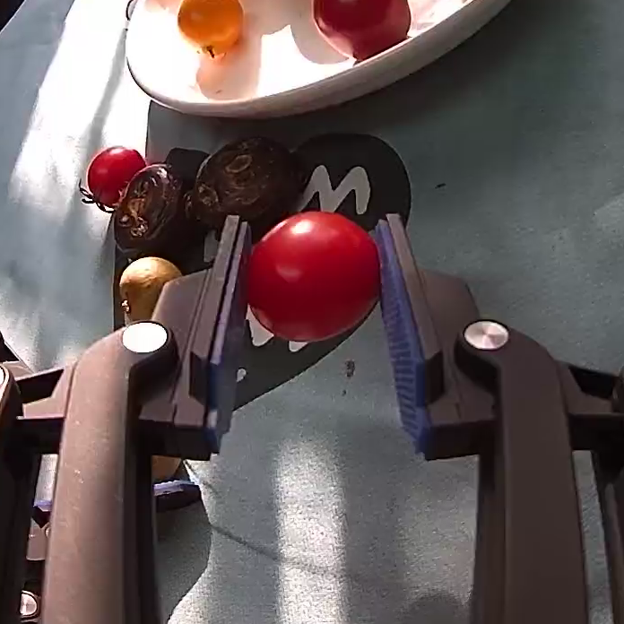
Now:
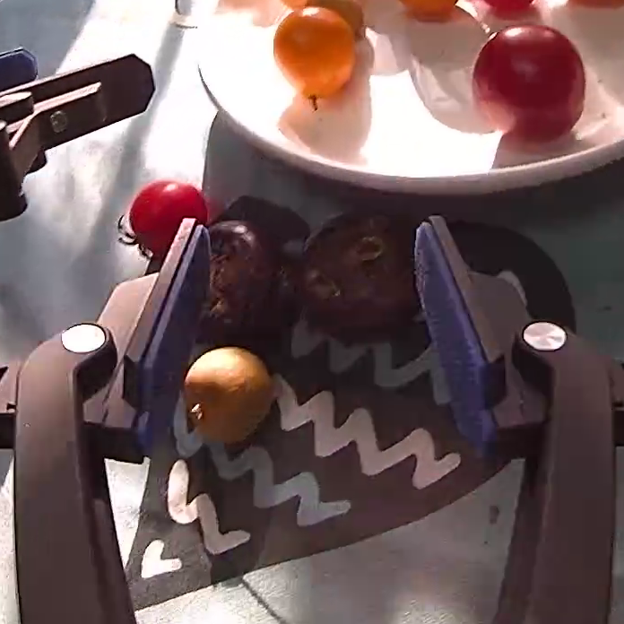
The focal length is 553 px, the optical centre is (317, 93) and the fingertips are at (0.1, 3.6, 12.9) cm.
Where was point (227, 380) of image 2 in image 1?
[143, 277]
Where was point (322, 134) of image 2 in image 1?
[222, 85]
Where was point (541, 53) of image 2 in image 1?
out of view
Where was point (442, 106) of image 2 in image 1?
[313, 45]
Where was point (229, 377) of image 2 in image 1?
[145, 275]
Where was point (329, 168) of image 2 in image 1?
[216, 107]
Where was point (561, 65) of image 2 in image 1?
out of view
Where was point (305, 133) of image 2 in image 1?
[209, 87]
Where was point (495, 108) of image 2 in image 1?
[335, 37]
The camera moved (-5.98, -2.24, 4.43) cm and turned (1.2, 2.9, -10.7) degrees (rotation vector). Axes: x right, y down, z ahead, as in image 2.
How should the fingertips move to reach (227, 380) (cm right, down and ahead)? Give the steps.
Match in image 1: (143, 277)
Lens distortion: too large to triangulate
Estimated depth ≈ 13.8 cm
Right of the camera ≈ -2.5 cm
Down from the camera ≈ 8.0 cm
From the fingertips = (right, down, depth) - fingertips = (-2.5, 8.0, 13.8) - (0.1, 3.6, 12.9) = (-2.6, 4.4, 0.9) cm
Between the fingers? no
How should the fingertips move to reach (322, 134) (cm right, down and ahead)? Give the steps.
Match in image 1: (222, 85)
Lens distortion: small
With the camera's turn undone = (222, 85) rotated by (-1.2, -2.9, 10.7) degrees = (195, 76)
Disparity in x = 195 - 322 = -127 px
Pixels from centre = 195 - 317 = -122 px
Depth = (focal length × move right - pixels from centre × move ahead) / disparity = (553 × (-5.98) - (-122) × 4.43) / (-127) = (-3306.94 - (-540.46)) / (-127) = -2766.48 / (-127) = 21.8 cm
Right of the camera = (x - centre x) × depth / focal length = (322 - 317) × 21.8 / 553 = 0.2 cm
Down from the camera = (y - centre y) × depth / focal length = (134 - 93) × 21.8 / 553 = 1.6 cm
From the fingertips = (right, down, depth) - fingertips = (0.2, 1.6, 21.8) - (0.1, 3.6, 12.9) = (0.1, -2.0, 8.9) cm
Between the fingers? no
